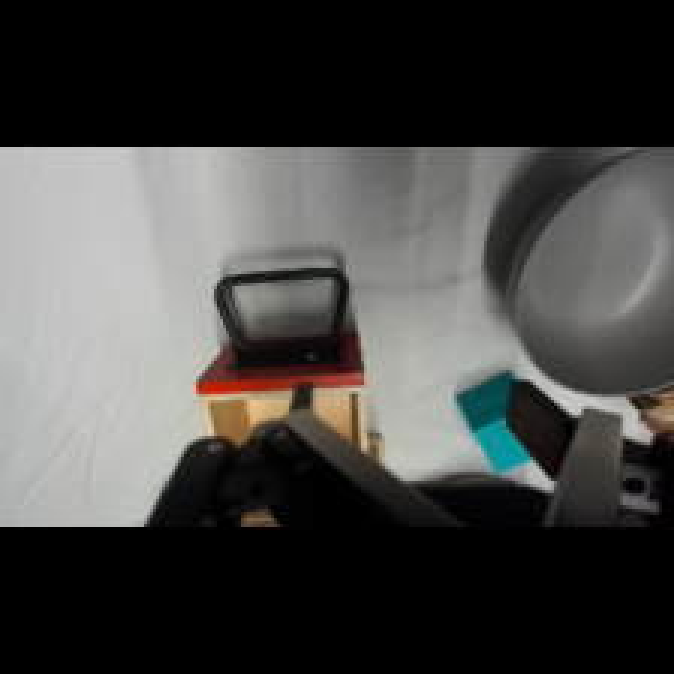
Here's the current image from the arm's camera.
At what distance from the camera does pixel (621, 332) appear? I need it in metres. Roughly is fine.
0.31 m.
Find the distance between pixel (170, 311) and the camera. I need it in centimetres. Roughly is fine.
32 cm.
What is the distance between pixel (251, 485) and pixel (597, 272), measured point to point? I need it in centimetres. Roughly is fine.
33 cm.
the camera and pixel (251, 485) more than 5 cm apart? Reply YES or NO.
YES.
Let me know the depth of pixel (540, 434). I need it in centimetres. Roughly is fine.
12 cm.
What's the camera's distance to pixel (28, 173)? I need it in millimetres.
272 mm.
